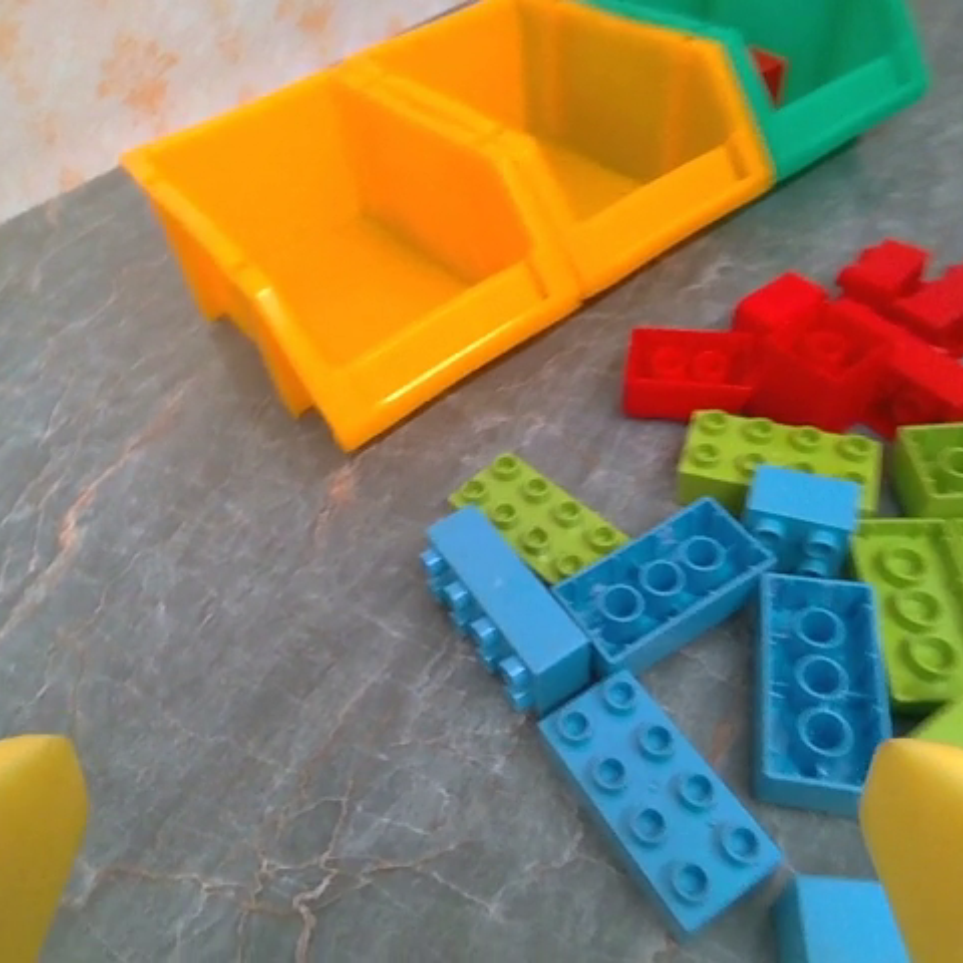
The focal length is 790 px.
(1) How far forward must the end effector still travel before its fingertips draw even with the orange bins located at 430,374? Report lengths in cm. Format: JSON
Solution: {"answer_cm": 22.4}
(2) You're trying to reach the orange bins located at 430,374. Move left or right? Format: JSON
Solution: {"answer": "left"}
